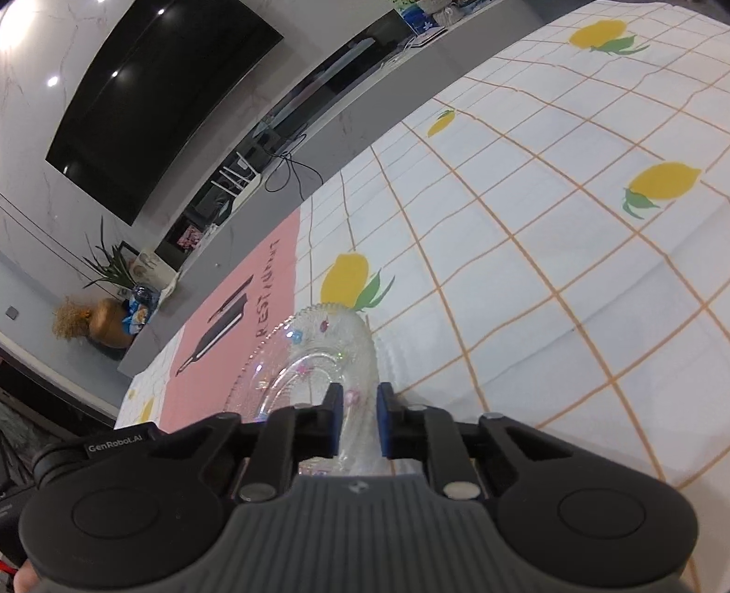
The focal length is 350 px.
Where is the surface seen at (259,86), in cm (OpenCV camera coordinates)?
(-45.9, -92.7, 128.4)

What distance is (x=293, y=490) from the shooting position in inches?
2.14

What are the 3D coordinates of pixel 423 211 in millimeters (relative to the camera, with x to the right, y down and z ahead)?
(41, -60, 239)

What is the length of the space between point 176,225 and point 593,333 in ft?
6.390

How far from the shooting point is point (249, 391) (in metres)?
0.215

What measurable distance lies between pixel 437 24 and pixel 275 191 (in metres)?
1.022

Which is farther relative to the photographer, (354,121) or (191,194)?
(191,194)

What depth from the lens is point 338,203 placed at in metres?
0.351

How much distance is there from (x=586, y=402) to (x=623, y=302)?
43 millimetres

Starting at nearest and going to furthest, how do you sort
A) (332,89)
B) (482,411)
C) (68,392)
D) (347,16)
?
(482,411)
(347,16)
(332,89)
(68,392)

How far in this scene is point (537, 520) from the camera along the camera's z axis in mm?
44

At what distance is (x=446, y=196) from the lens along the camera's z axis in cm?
23.0

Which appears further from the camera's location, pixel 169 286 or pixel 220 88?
pixel 169 286

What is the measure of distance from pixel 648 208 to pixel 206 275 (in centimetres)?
172.4

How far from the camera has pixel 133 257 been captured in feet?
5.624

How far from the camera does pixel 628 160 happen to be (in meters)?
0.137

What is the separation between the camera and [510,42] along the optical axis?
3.334 feet

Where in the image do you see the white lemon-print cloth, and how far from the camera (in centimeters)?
(552,255), 14.6 centimeters
